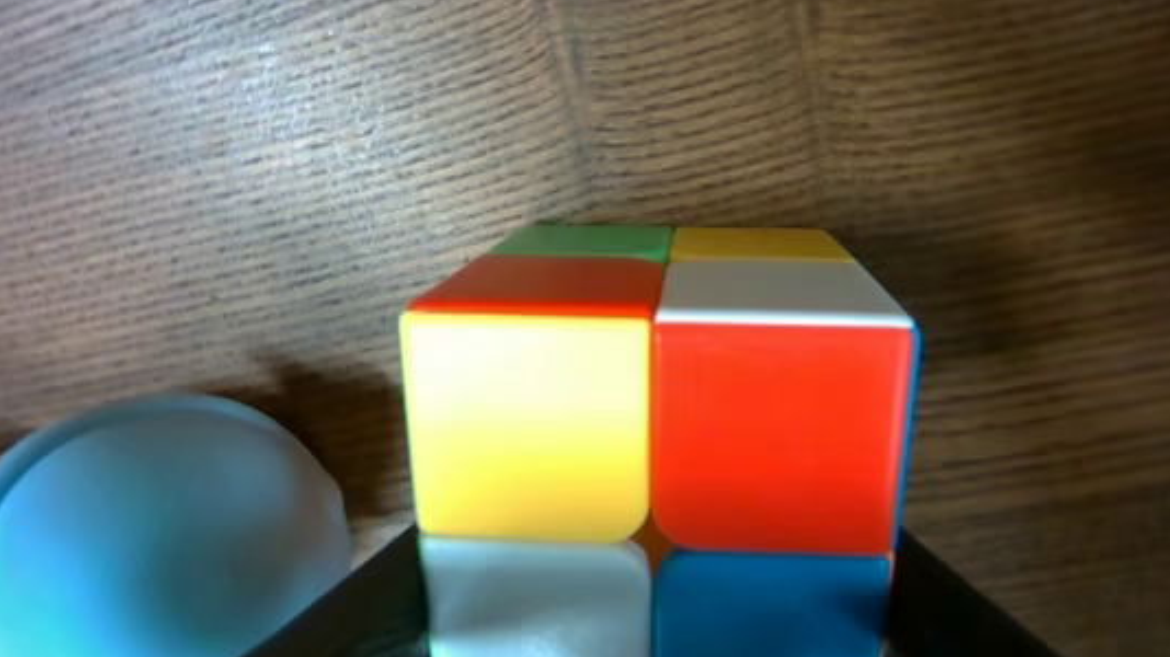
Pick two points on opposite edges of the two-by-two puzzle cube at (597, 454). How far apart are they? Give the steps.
Physical size ≈ 5.0 cm
Edge pixels: (410, 454), (905, 454)
Size in the image = 905 - 410 = 495 px
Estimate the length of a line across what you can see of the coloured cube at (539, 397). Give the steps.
Physical size ≈ 2.4 cm
Edge pixels: (406, 393), (646, 401)
Size in the image = sqrt((646 - 406)^2 + (401 - 393)^2) = 240 px
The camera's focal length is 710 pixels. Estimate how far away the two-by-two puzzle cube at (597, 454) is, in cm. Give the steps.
Depth = focal length * physical size / size in the image = 710 * 5.0 / 495 = 7.2 cm
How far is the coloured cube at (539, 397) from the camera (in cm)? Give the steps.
Depth = focal length * physical size / size in the image = 710 * 2.4 / 240 = 7.1 cm
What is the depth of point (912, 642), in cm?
7.2
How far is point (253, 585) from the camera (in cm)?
9.7
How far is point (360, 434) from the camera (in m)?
0.13
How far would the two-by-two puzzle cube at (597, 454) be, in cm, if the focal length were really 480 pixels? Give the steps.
Depth = focal length * physical size / size in the image = 480 * 5.0 / 495 = 4.8 cm
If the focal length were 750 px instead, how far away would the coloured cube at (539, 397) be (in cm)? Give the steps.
Depth = focal length * physical size / size in the image = 750 * 2.4 / 240 = 7.5 cm
